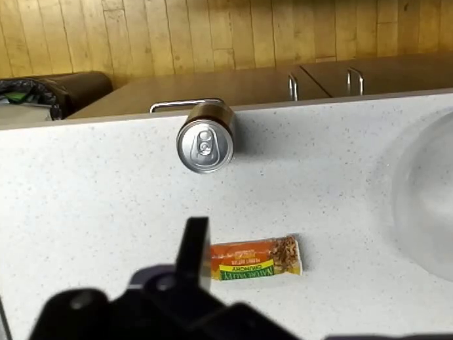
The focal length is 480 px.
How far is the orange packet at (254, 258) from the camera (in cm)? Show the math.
True size ≈ 4.4 cm
Opposite edges: (254, 241), (256, 277)
Size in pixels = √((256 - 254)² + (277 - 241)²) = 36 px
Distance = focal length · true size / size in pixels = 480 · 4.4 / 36 = 58.7 cm
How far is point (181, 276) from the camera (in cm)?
11.7
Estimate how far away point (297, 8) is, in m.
1.344
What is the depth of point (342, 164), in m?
0.569
